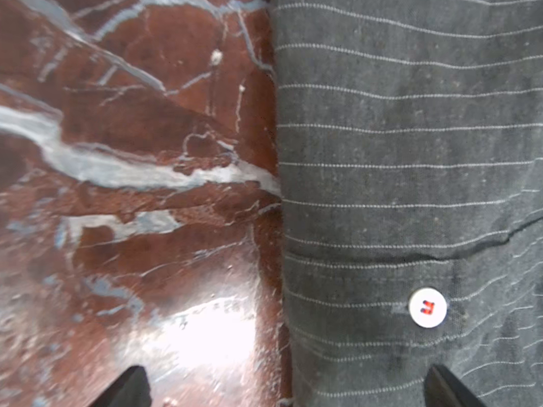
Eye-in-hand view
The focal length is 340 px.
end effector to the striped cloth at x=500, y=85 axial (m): 0.066
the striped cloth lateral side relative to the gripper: right
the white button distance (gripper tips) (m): 0.059
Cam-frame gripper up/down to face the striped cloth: up
